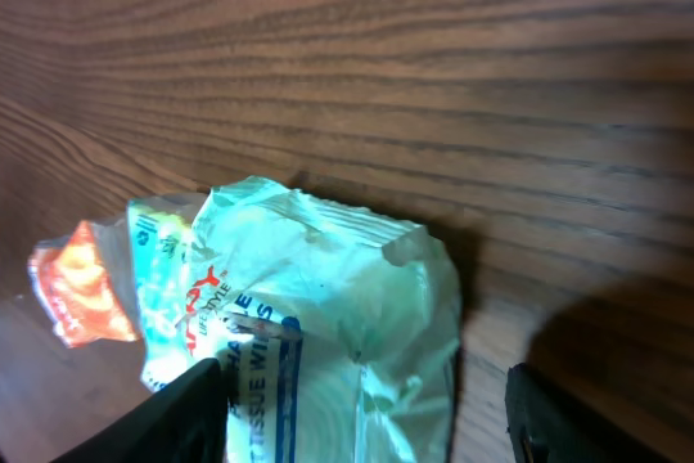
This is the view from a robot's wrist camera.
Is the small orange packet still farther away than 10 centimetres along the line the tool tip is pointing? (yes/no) no
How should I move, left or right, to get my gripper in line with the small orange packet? left
